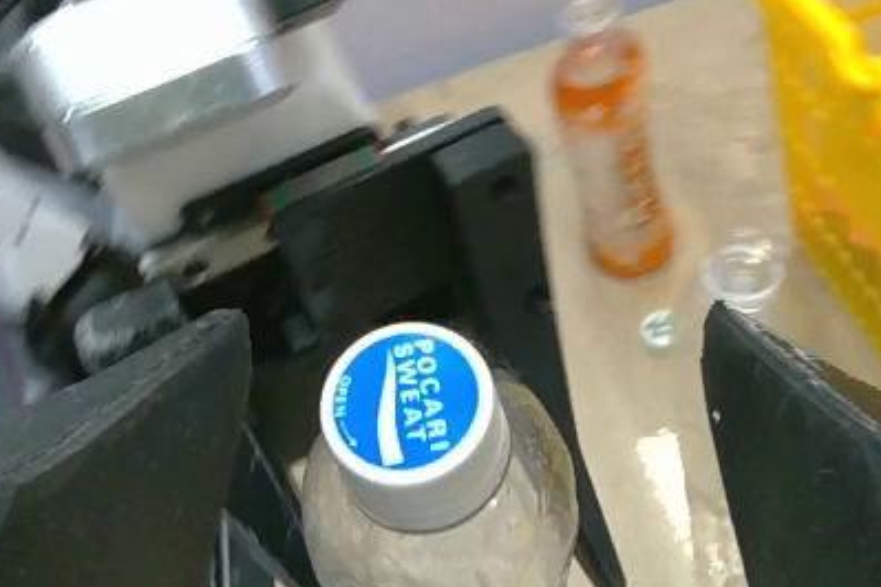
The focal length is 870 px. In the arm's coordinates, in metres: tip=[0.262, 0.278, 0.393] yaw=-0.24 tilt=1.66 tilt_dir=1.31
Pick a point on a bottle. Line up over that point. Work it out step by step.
Bottle: pixel (440, 477)
Spot straight below the gripper: (472, 329)
Gap right in the image ≈ -0.006 m
Gap up in the image ≈ -0.024 m
Image right, in the arm's axes = (cos(yaw), sin(yaw)) = (cos(-0.24), sin(-0.24)) = (0.971, -0.238)
Image up, in the arm's axes = (-sin(yaw), cos(yaw)) = (0.238, 0.971)
Move = gap right * image right + gap up * image up = -0.006 * (0.971, -0.238) + (-0.024) * (0.238, 0.971) = (-0.012, -0.022) m
New position = tip + move = (0.262, 0.278) + (-0.012, -0.022) = (0.250, 0.256) m
Distance to move = sqrt((-0.012)^2 + (-0.022)^2) = 0.025 m
Lined up before moving (within 0.02 m)? 0.025 >= 0.02, so no
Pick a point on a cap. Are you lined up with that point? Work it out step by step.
Cap: pixel (414, 427)
Spot straight below the gripper: (472, 329)
Gap right in the image ≈ -0.010 m
Gap up in the image ≈ -0.017 m
Image right, in the arm's axes = (cos(yaw), sin(yaw)) = (cos(-0.24), sin(-0.24)) = (0.971, -0.238)
Image up, in the arm's axes = (-sin(yaw), cos(yaw)) = (0.238, 0.971)
Move = gap right * image right + gap up * image up = -0.010 * (0.971, -0.238) + (-0.017) * (0.238, 0.971) = (-0.014, -0.014) m
New position = tip + move = (0.262, 0.278) + (-0.014, -0.014) = (0.248, 0.264) m
Distance to move = sqrt((-0.014)^2 + (-0.014)^2) = 0.01980 m
Lined up (within 0.02 m)? 0.01980 < 0.02, so yes
